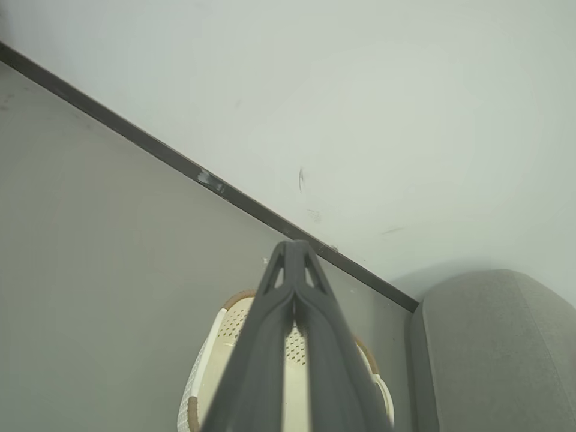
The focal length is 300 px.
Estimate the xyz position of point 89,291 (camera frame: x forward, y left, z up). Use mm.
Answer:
(459, 310, -118)

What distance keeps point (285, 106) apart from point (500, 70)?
0.375 meters

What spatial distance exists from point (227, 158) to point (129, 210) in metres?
0.239

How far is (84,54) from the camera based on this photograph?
0.613 m

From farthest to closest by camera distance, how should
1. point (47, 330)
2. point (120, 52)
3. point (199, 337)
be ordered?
point (120, 52) → point (199, 337) → point (47, 330)

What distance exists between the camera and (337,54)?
19.40 inches

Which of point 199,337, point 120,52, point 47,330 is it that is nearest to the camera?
point 47,330

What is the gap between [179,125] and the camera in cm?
66.7

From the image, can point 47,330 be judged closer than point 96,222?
Yes

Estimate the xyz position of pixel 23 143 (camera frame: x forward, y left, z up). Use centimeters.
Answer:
(53.7, 49.6, 13.5)

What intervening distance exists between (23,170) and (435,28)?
0.736 m

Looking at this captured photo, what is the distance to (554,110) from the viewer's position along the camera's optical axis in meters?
0.451

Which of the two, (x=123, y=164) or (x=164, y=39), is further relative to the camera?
(x=123, y=164)

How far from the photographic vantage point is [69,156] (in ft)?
1.885

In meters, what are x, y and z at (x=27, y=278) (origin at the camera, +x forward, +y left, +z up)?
(0.423, 0.380, -0.092)

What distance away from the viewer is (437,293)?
27.73 inches

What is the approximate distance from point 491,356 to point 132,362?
609mm

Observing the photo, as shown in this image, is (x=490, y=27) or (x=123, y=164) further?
(x=123, y=164)

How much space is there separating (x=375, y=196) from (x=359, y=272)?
0.257 meters

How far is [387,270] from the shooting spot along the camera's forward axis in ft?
2.578

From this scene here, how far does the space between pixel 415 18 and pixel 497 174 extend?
0.331 meters

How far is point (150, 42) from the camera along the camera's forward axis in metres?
0.563

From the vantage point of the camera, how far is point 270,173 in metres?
0.689
